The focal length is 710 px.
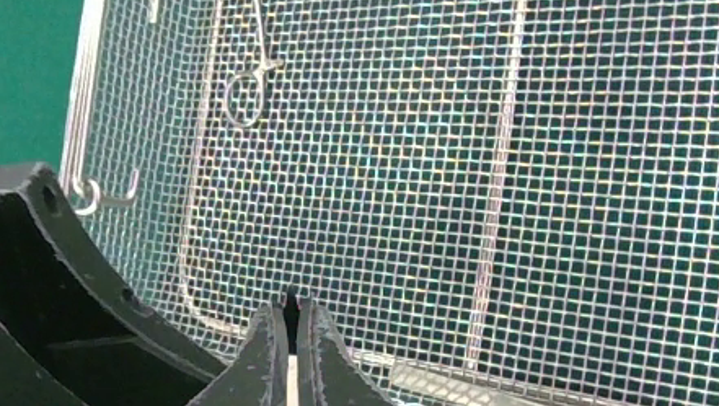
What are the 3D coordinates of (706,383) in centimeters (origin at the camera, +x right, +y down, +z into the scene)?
(12.1, 6.4, 25.2)

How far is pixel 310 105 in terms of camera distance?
33.7cm

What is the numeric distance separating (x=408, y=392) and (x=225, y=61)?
0.616 feet

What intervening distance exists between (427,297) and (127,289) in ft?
0.510

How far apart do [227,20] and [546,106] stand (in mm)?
169

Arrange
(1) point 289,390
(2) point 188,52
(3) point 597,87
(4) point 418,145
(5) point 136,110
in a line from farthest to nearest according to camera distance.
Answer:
1. (2) point 188,52
2. (5) point 136,110
3. (4) point 418,145
4. (3) point 597,87
5. (1) point 289,390

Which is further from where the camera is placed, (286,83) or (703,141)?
(286,83)

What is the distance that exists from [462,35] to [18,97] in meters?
0.285

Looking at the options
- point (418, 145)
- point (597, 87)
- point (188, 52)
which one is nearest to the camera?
point (597, 87)

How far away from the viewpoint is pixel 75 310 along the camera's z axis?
0.156m

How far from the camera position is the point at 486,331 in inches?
11.32

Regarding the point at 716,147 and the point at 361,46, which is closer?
the point at 716,147

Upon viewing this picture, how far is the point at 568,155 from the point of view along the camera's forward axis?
0.932ft

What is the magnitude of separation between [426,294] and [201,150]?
0.463ft

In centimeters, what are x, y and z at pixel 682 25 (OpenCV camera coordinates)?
(11.9, -6.6, 27.6)

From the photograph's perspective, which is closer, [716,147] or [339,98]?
[716,147]

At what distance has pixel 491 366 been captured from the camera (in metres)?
0.284

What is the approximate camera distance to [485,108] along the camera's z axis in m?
0.301

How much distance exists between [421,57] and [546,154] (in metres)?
0.071

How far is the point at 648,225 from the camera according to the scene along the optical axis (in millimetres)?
268

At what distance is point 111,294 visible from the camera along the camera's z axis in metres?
0.163

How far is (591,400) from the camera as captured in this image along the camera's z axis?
0.267 metres

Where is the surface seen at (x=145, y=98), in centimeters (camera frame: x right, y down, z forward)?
(-10.4, -5.0, 33.7)
